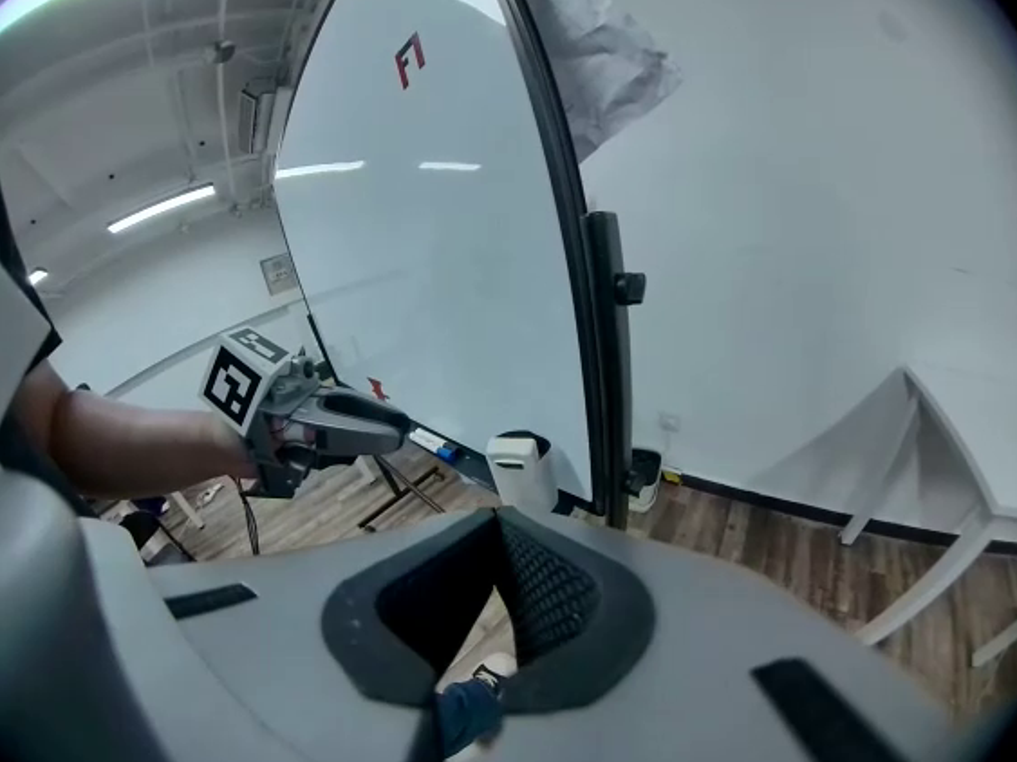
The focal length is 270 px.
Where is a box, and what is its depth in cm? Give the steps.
Position in the image: (522, 466)
Endpoints: (493, 478), (552, 469)
Span in pixels = √((552 - 493)² + (478 - 469)²) = 60 px
True span ≈ 6.9 cm
Depth = focal length · true span / span in pixels = 270 · 6.9 / 60 = 31.1 cm
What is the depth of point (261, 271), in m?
3.24
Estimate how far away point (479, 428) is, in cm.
42.7
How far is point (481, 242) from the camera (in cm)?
25.9
